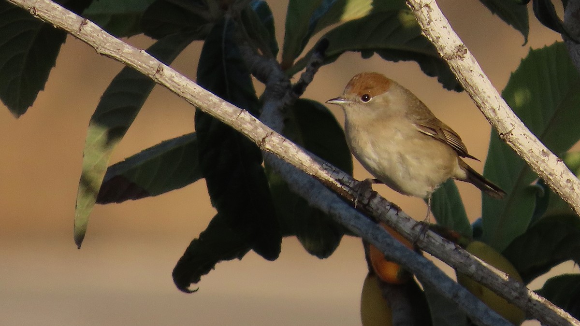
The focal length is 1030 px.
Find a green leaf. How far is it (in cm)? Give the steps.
Position in the image: (234, 147)
Edges: (214, 25), (256, 251)
Size in the image = sqrt((256 - 214)^2 + (251 - 25)^2) = 230 px
Real size: about 13.1 cm
Depth = focal length * real size / size in the image = 1030 * 13.1 / 230 = 58.7 cm
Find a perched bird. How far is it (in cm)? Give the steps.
Position in the image: (403, 138)
Edges: (344, 92), (500, 198)
Size in the image = sqrt((500 - 344)^2 + (198 - 92)^2) = 189 px
Real size: about 13.1 cm
Depth = focal length * real size / size in the image = 1030 * 13.1 / 189 = 71.4 cm
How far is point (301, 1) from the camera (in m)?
0.647
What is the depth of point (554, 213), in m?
0.593
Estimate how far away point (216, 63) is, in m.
0.597
